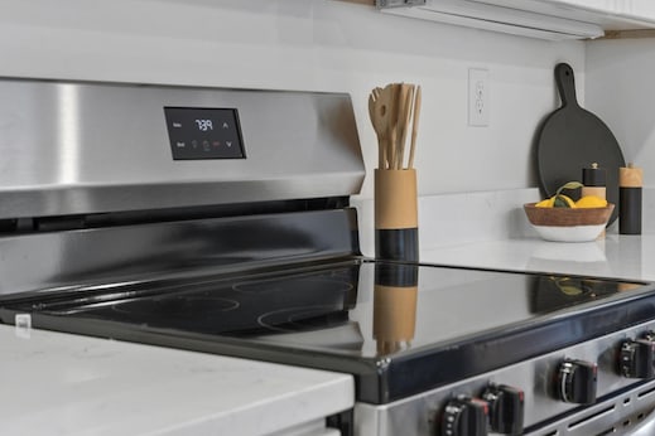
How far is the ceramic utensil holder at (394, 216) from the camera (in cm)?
188.9
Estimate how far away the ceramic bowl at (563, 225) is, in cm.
235.4
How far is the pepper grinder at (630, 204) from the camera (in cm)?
261.5
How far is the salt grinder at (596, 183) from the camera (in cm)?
252.1
